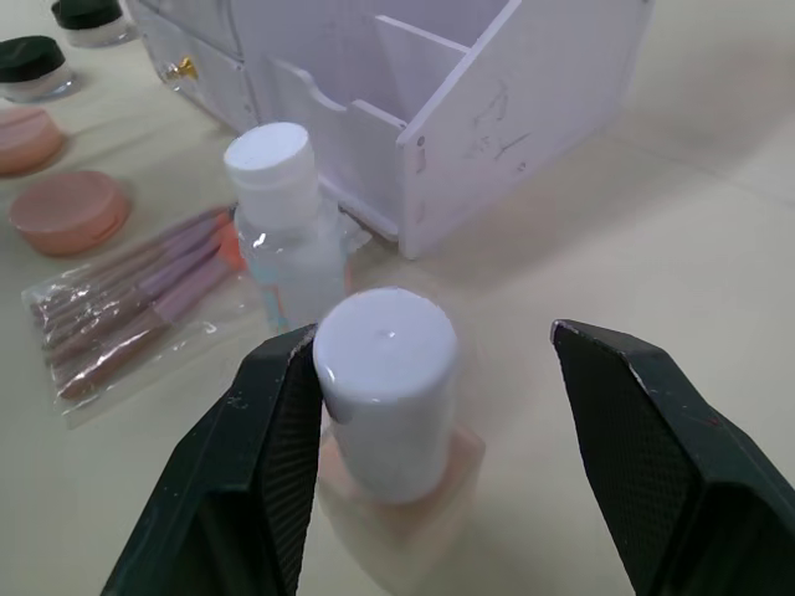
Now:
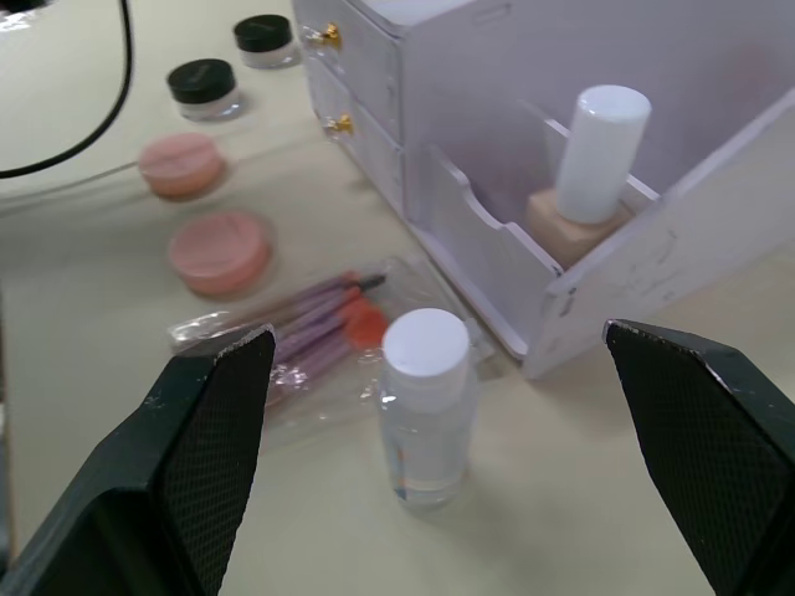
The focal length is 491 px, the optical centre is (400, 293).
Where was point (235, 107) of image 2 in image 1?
[68, 84]
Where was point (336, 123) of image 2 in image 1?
[176, 67]
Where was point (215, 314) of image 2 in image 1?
[77, 269]
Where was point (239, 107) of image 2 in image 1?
[72, 84]
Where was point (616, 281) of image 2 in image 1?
[462, 135]
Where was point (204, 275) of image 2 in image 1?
[55, 231]
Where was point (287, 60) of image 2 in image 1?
[121, 37]
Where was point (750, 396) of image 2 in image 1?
on the gripper
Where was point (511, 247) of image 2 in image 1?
[360, 123]
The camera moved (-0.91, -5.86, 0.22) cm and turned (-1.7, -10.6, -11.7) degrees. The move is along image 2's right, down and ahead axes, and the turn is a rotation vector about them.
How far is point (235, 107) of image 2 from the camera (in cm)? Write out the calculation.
Match in image 1: (68, 84)
Lens distortion: small
Corrected for the turn = (68, 84) rotated by (1.7, 10.6, 11.7) degrees = (228, 37)
Parallax in y = 37 - 107 = -70 px
Pixels from centre = 37 - 293 = -256 px
Depth = (focal length · move down - pixels from centre · move ahead) / parallax = (491 · (-5.86) - (-256) · 0.22) / (-70) = (-2877.26 - (-56.32)) / (-70) = -2820.94 / (-70) = 40.3 cm
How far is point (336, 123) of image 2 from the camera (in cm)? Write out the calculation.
Match in image 1: (176, 67)
Lens distortion: small
Corrected for the turn = (176, 67) rotated by (1.7, 10.6, 11.7) degrees = (324, 32)
Parallax in y = 32 - 123 = -91 px
Pixels from centre = 32 - 293 = -261 px
Depth = (focal length · move down - pixels from centre · move ahead) / parallax = (491 · (-5.86) - (-261) · 0.22) / (-91) = (-2877.26 - (-57.42)) / (-91) = -2819.84 / (-91) = 31.0 cm
